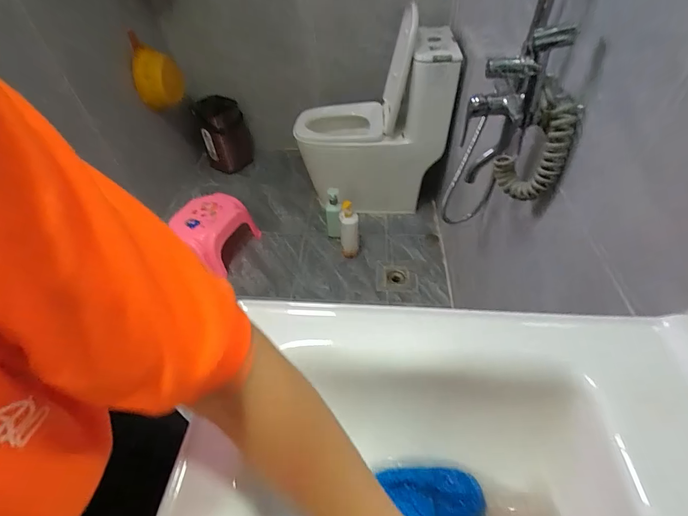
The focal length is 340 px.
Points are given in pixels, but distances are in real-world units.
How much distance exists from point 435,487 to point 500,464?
0.07 meters

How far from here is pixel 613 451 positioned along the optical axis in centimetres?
31.5

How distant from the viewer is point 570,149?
0.55 m

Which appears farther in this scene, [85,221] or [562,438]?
[562,438]

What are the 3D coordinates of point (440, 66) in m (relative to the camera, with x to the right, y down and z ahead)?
(0.315, -0.628, 1.120)

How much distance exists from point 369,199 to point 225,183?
0.95 metres

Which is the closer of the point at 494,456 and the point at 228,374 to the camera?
the point at 228,374

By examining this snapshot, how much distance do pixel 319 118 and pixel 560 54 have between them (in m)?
1.14

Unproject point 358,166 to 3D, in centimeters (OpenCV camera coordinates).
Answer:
(6.3, -40.6, 150.1)

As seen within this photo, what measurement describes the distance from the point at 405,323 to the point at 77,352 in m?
0.29

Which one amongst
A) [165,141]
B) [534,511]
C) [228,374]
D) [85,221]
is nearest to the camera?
[85,221]

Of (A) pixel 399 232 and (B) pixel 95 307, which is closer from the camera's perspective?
(B) pixel 95 307

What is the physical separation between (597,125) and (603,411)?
1.317 ft

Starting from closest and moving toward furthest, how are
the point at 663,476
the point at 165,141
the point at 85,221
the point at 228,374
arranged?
the point at 85,221 < the point at 228,374 < the point at 663,476 < the point at 165,141

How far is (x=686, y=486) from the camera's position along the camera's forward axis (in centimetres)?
29.0

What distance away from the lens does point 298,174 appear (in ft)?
6.79

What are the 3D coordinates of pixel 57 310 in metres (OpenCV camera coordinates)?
(-0.124, 0.022, 0.145)

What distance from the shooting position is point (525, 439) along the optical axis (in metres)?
0.35

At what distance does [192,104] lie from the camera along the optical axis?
1.75 m

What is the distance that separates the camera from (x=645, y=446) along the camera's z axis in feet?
1.01

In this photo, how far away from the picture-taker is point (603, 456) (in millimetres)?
318

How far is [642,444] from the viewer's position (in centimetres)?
30.9

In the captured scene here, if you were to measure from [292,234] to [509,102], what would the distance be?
3.926 ft
